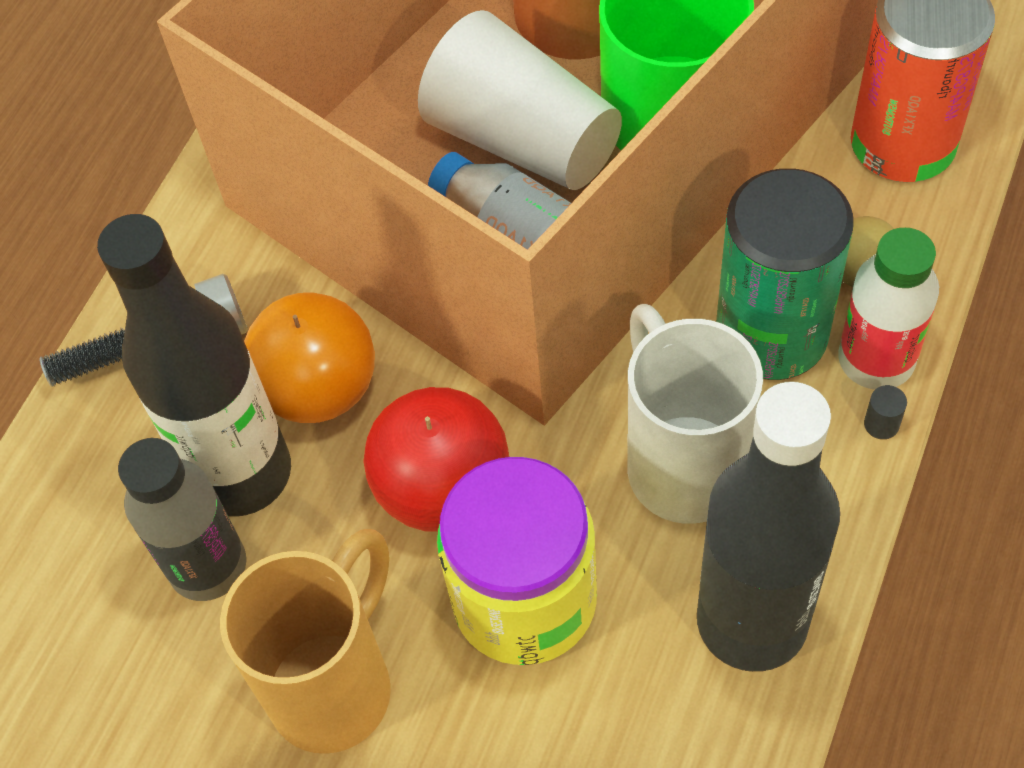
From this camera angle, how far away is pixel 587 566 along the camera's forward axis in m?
0.773

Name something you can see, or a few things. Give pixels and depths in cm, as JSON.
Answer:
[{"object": "cap", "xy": [885, 412], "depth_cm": 86.7}, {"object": "jar", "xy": [519, 560], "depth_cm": 75.6}]

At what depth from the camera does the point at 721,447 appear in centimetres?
79.5

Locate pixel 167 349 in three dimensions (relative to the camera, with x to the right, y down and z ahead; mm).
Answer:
(-165, -16, 750)

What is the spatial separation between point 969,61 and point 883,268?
0.484ft

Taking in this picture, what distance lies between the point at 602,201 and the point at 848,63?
0.283m

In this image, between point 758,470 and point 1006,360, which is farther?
point 1006,360

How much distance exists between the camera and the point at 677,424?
0.897m

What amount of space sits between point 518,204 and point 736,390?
176 mm

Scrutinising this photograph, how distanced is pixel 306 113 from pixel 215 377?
0.148m

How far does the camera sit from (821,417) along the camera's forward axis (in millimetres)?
639

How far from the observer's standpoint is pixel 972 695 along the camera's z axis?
1624 mm

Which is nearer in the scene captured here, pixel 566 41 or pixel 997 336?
pixel 566 41

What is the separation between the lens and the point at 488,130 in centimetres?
94.9

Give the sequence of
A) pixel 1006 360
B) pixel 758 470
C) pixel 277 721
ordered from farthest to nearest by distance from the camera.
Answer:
pixel 1006 360, pixel 277 721, pixel 758 470

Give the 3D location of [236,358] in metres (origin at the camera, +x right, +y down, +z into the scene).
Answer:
(-0.137, -0.013, 0.780)

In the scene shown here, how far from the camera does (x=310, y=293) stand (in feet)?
2.926

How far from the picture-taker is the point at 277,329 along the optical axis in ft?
2.854
